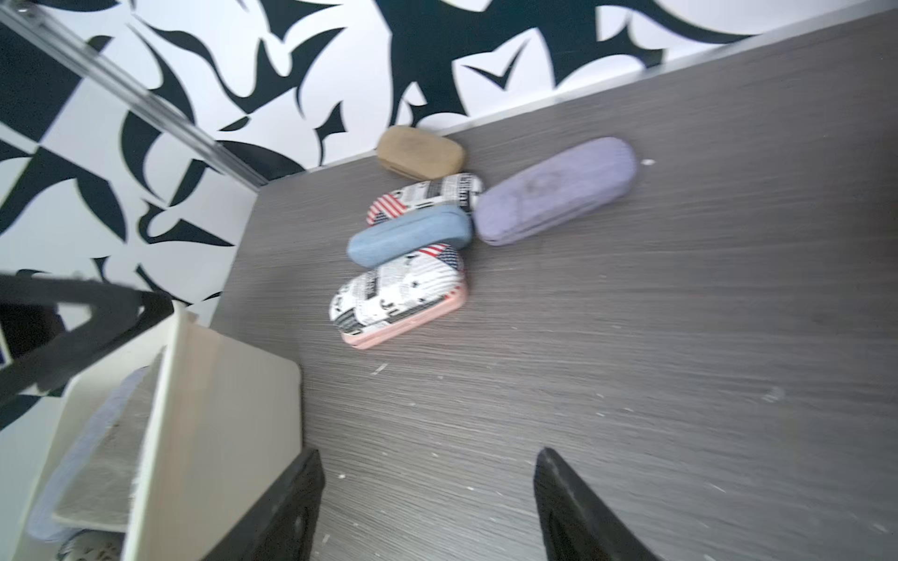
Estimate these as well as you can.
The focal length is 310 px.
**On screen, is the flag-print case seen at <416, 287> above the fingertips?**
Yes

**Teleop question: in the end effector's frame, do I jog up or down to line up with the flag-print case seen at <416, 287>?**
Down

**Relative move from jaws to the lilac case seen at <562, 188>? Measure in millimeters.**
Right: 126mm, then up: 28mm, then forward: 256mm

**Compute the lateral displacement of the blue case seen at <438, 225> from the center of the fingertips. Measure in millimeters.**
Right: 3mm

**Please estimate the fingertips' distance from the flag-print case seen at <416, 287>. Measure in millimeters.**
About 227mm

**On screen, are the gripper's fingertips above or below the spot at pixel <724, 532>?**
Above

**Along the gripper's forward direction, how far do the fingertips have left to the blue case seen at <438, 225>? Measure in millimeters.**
About 278mm

